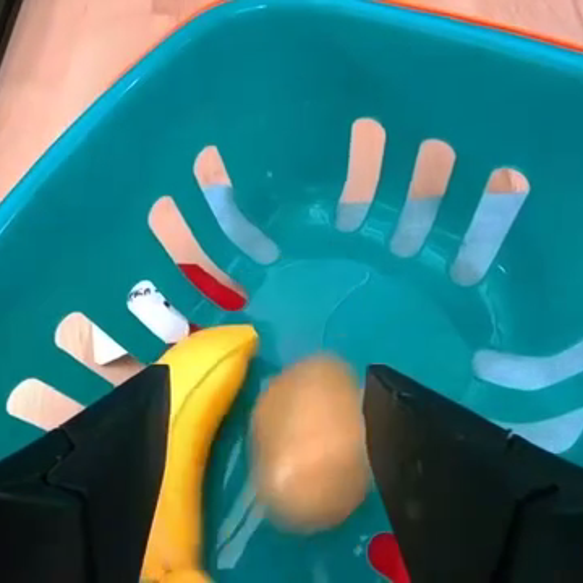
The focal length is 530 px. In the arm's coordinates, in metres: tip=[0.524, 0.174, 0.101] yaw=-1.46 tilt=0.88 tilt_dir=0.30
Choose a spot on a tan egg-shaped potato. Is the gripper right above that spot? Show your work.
Tan egg-shaped potato: pixel (308, 421)
Where the gripper would land: (305, 463)
Error right in the image ≈ 0.002 m
Error up in the image ≈ 0.015 m
Image right, in the arm's axes = (cos(yaw), sin(yaw)) = (cos(-1.46), sin(-1.46)) = (0.111, -0.994)
Image up, in the arm's axes = (-sin(yaw), cos(yaw)) = (0.994, 0.111)
Move = error right × image right + error up × image up = 0.002 × (0.111, -0.994) + 0.015 × (0.994, 0.111) = (0.015, 0.000) m
Target = tip + move = (0.524, 0.174) + (0.015, 0.000) = (0.539, 0.174) m
Distance to move = √(0.015² + 0.000²) = 0.015 m
Lined up (within 0.02 m)? 0.015 < 0.02, so yes
